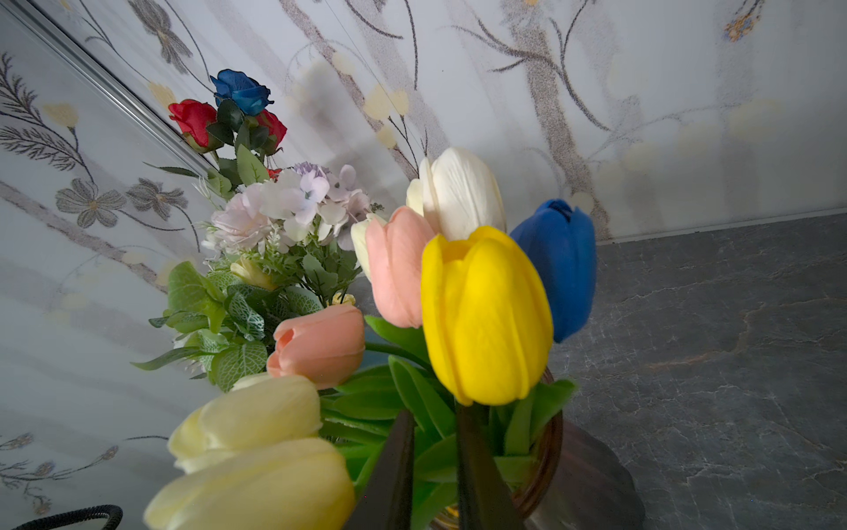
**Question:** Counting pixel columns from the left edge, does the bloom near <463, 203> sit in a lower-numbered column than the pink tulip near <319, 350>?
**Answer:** no

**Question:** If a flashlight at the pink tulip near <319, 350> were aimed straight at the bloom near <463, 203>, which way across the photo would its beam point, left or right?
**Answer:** right

